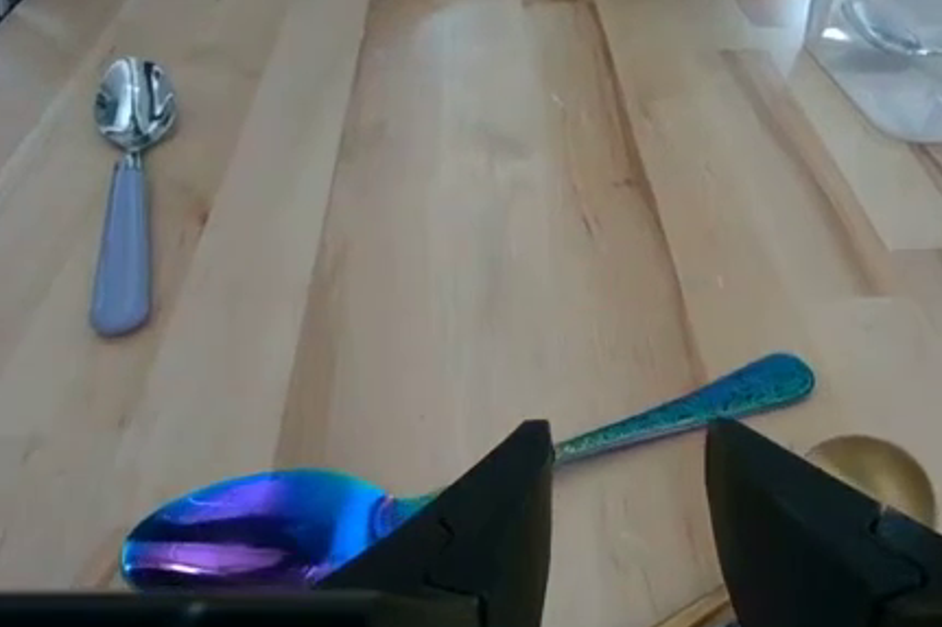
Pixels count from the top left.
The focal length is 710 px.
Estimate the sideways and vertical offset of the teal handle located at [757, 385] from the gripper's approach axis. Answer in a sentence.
The alignment correction needed for the teal handle located at [757, 385] in the gripper frame is 0.051 m to the right and 0.049 m down.
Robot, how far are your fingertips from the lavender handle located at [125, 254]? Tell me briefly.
Around 0.244 m to the lavender handle located at [125, 254].
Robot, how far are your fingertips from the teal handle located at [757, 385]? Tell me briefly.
Around 0.141 m to the teal handle located at [757, 385].
